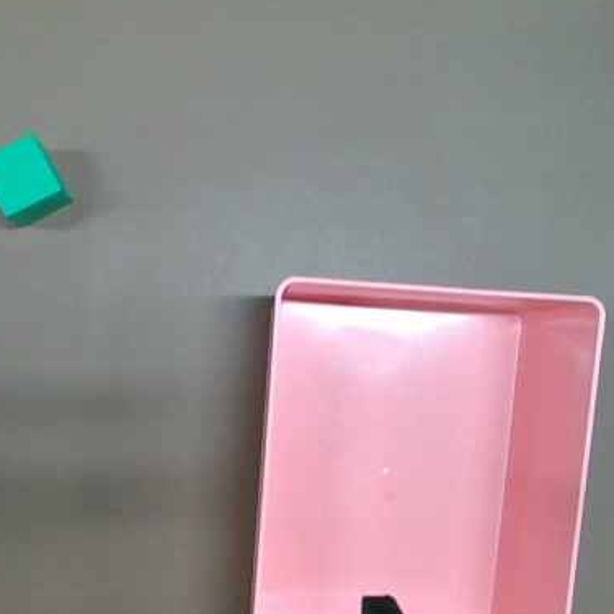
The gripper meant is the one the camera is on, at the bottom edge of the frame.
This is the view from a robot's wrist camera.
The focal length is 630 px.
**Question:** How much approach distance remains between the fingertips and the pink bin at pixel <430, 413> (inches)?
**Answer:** About 15.3in.

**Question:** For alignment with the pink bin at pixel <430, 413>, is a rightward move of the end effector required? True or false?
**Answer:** True.

